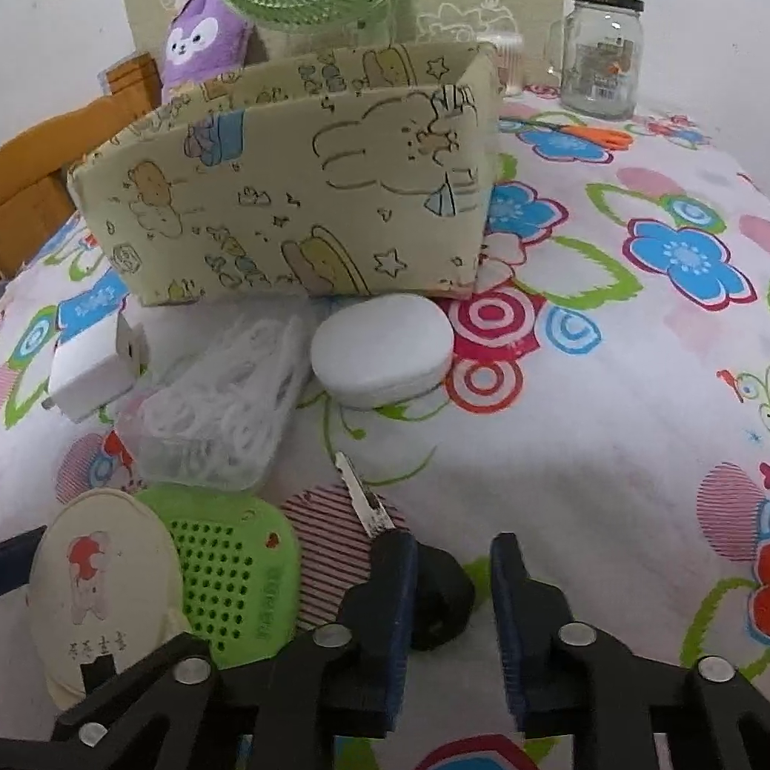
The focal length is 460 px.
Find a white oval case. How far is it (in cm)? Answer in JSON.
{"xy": [384, 347], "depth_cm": 16.7}
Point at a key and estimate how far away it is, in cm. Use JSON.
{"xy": [444, 592], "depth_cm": 12.0}
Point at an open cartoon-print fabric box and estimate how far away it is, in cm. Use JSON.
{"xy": [305, 198], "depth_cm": 15.6}
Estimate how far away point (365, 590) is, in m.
0.094
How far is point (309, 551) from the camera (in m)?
0.141
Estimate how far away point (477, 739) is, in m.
0.107
